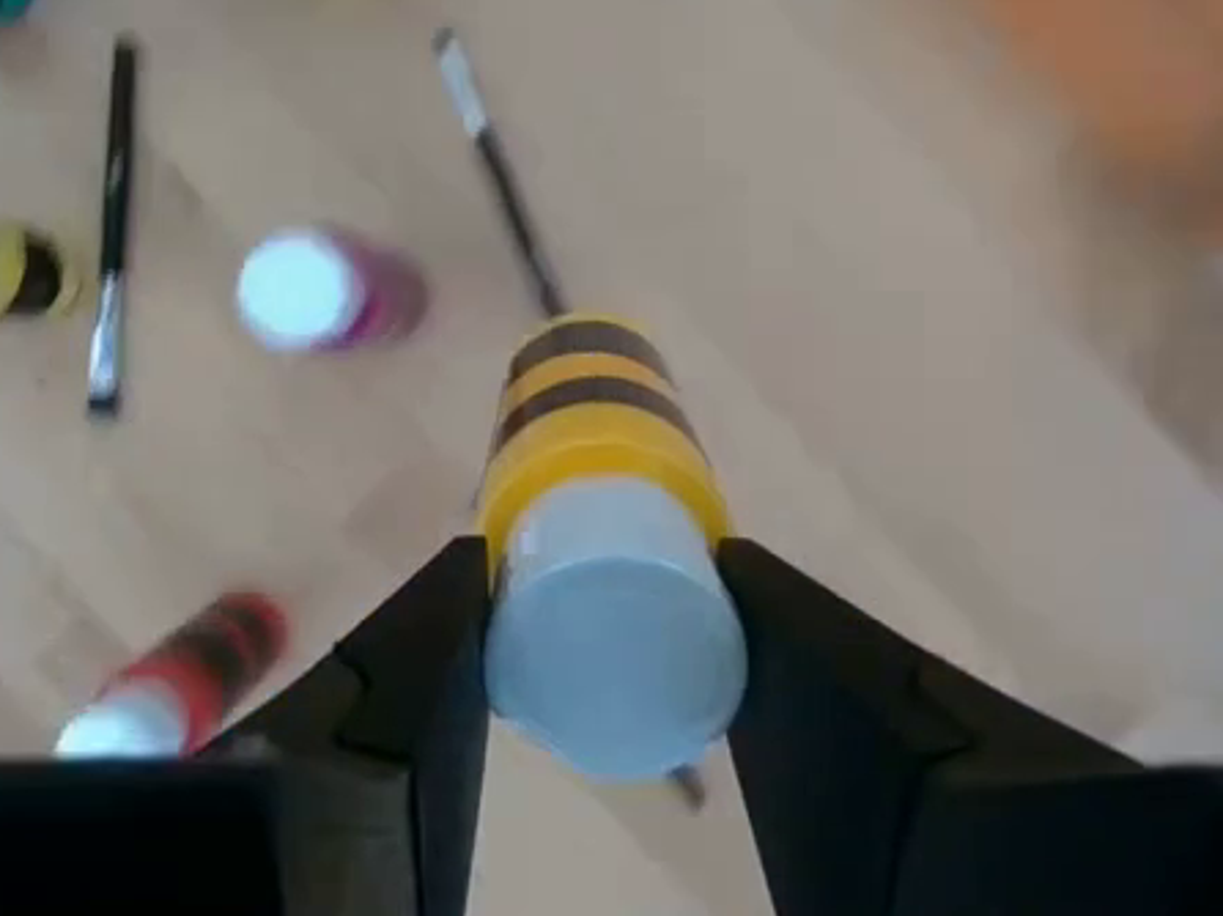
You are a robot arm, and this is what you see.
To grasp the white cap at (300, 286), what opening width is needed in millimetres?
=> 30 millimeters.
